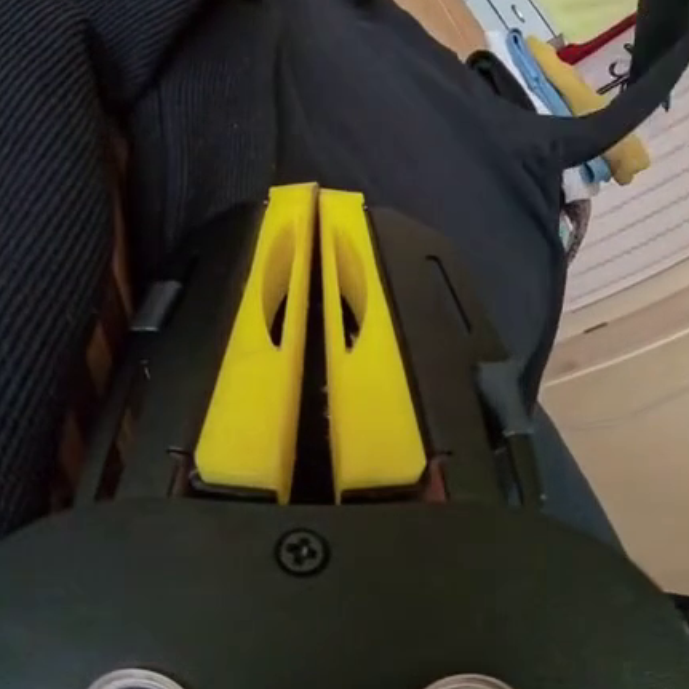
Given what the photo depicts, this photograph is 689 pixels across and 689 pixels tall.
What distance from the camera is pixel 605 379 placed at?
1.657 meters

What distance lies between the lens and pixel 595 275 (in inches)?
95.34

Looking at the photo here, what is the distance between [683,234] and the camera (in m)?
2.033

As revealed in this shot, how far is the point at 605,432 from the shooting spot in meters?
1.377

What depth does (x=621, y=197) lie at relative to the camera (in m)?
2.147

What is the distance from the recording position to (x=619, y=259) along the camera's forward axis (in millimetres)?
2296

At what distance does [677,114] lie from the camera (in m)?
1.778

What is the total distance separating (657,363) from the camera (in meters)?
1.483
